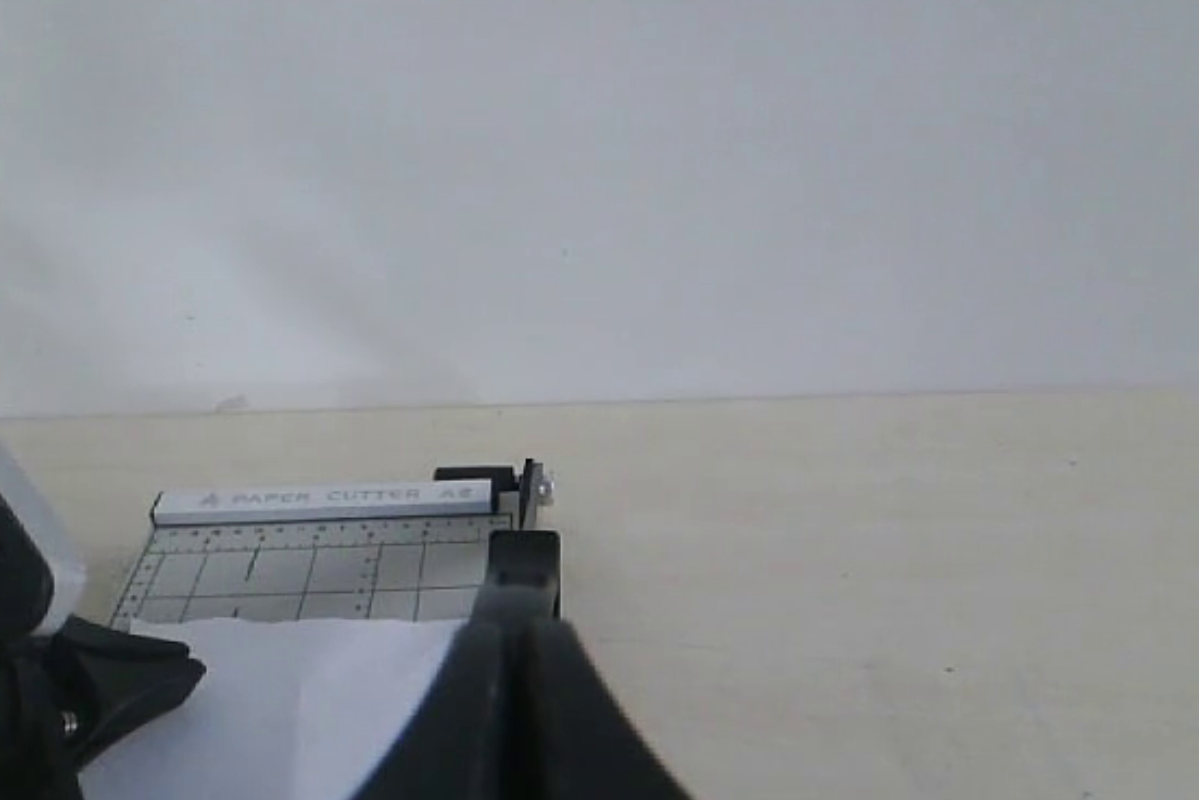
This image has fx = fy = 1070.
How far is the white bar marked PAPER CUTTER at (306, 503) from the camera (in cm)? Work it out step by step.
Physical size ≈ 16.1 cm
Opposite edges: (152, 509), (491, 497)
Size in the image = √((491 - 152)² + (509 - 497)²) = 339 px
Distance = focal length × physical size / size in the image = 1070 × 16.1 / 339 = 50.8 cm
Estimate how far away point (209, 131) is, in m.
0.572
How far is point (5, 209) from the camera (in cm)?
60.5
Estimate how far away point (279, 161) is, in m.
0.579
